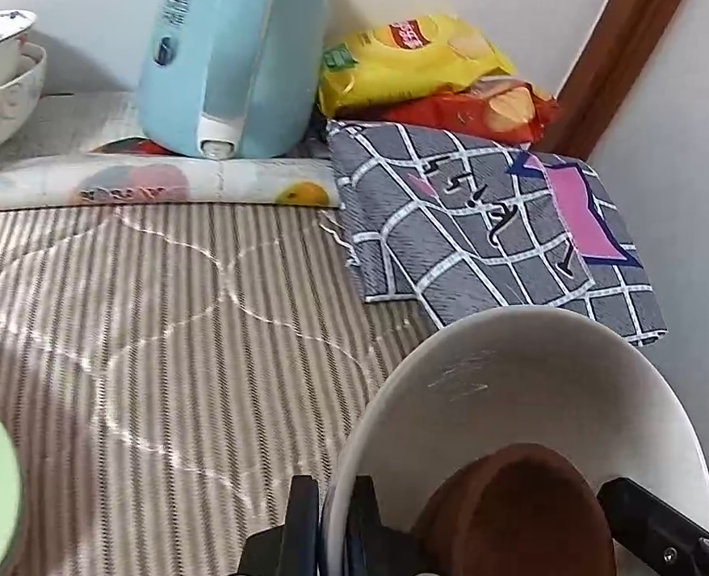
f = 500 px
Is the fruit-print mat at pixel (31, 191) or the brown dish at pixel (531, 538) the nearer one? the brown dish
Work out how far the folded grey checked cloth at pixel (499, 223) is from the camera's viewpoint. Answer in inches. Close to 14.2 in.
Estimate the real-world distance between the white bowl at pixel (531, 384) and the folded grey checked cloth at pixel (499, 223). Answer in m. Somewhere around 0.237 m.
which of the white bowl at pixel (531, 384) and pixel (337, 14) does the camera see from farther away Pixel (337, 14) sits farther back.
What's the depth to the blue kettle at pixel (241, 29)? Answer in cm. It's roughly 24.9 cm from the lens.
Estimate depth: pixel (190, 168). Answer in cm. About 32.0 cm from the camera.
